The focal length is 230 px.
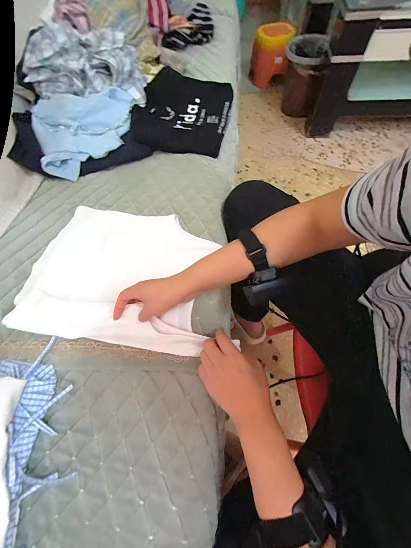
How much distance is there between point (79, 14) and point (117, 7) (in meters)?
0.119

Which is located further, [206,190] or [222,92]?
[222,92]

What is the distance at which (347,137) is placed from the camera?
127.5 cm

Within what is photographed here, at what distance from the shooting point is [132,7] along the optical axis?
0.771 meters

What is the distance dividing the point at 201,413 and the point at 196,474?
0.074 metres

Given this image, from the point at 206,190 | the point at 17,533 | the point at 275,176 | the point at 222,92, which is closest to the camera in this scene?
the point at 17,533

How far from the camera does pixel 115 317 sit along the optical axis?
1.268ft

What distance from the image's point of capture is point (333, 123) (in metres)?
1.284

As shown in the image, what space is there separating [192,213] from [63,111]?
46.1cm

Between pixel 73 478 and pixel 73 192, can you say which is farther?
pixel 73 192

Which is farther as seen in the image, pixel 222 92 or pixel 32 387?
pixel 222 92

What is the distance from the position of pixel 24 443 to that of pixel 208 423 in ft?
0.859

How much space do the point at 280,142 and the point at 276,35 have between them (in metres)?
0.619

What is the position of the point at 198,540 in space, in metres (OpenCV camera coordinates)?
(-0.009, 0.346, 0.299)

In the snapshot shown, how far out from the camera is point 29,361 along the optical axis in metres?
0.397

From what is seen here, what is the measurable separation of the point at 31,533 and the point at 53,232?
497mm

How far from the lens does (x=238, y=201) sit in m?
0.526

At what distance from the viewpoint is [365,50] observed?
921mm

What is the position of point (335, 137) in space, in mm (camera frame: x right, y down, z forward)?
(726, -759, 1283)

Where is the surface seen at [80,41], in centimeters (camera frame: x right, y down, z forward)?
(-33.4, -62.0, 61.4)

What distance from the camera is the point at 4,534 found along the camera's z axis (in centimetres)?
28.6

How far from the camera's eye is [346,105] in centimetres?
117.8

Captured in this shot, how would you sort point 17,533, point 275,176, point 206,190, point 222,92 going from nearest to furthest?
point 17,533 < point 206,190 < point 222,92 < point 275,176
